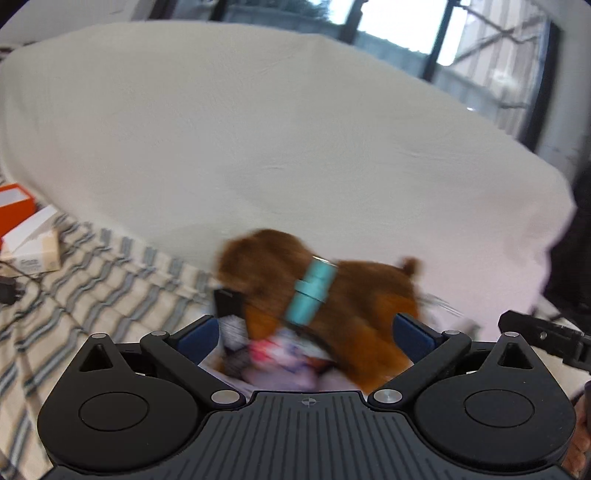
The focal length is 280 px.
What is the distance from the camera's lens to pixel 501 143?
0.404 meters

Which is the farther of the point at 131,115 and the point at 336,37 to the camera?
the point at 336,37

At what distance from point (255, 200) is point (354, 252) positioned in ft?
0.633

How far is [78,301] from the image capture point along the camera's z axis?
0.321 meters

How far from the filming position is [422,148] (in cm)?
41.8

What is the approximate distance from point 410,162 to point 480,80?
122.5cm

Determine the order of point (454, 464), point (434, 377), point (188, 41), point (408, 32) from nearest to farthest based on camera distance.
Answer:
point (454, 464) → point (434, 377) → point (188, 41) → point (408, 32)

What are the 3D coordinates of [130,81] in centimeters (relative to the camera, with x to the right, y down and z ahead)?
(-36.0, -34.8, 38.6)

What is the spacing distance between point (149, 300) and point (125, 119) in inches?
14.25

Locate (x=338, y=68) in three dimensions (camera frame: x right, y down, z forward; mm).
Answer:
(51, -316, 392)

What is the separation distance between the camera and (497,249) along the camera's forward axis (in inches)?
18.24

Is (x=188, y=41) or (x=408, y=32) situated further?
(x=408, y=32)

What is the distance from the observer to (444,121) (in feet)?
1.322

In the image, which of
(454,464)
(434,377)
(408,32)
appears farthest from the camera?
(408,32)

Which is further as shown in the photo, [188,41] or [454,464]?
[188,41]

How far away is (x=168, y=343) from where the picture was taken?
91mm

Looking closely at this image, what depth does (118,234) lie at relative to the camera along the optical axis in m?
0.453

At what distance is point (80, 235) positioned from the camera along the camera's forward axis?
42.0 centimetres

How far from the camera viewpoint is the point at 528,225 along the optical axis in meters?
0.444

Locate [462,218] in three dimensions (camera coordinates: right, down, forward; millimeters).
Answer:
(285, -65, 449)

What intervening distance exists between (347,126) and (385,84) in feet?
0.353

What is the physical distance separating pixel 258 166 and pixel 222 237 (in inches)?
5.57

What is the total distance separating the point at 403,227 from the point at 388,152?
0.435 feet
